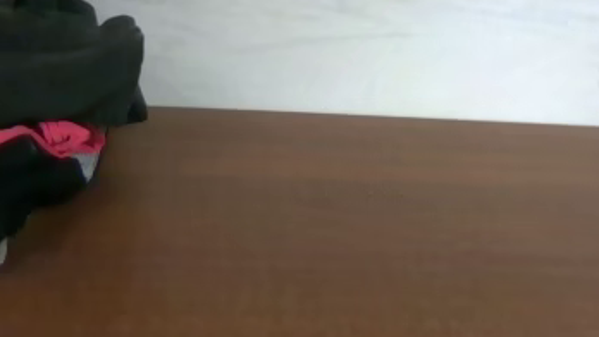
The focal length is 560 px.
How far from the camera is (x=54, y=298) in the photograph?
34.5 cm

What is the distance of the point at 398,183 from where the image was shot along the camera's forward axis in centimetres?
50.8

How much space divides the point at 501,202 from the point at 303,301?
0.740ft

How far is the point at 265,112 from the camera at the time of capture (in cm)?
62.5

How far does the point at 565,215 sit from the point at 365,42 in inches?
10.54

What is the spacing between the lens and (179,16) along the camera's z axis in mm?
580

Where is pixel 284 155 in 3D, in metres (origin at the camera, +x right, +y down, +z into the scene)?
(-0.014, -0.012, 0.536)

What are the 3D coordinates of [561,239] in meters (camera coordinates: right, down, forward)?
(0.210, 0.057, 0.445)

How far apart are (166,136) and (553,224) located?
0.364m

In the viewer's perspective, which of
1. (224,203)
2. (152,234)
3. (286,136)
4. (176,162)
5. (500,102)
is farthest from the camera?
(500,102)

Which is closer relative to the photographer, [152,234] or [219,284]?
[219,284]

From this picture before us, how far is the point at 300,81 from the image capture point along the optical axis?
62.1 centimetres

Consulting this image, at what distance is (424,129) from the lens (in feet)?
2.011

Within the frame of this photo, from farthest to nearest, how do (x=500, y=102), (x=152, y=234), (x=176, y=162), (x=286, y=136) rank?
(x=500, y=102) → (x=286, y=136) → (x=176, y=162) → (x=152, y=234)

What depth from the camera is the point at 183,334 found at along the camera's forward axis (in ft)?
1.072

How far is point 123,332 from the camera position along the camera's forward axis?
32.3 cm

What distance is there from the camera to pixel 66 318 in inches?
12.96

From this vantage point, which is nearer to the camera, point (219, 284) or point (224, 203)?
point (219, 284)

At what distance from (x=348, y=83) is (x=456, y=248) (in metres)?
0.261

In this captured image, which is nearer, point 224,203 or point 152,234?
point 152,234

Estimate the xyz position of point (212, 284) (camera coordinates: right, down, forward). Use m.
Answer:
(-0.058, 0.077, 0.368)

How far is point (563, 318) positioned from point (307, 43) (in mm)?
371

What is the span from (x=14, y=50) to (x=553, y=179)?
0.472m
